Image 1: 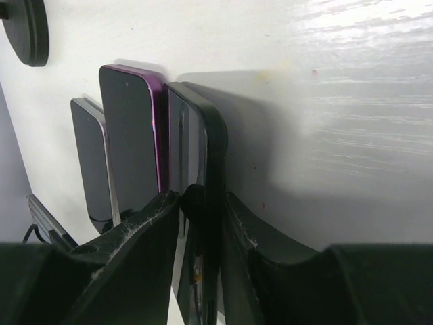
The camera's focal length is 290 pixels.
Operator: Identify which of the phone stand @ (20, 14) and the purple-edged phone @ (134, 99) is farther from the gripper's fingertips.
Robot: the phone stand
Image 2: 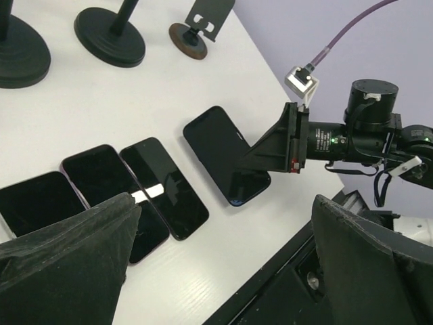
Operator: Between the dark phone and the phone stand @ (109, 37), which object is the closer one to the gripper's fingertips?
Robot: the dark phone
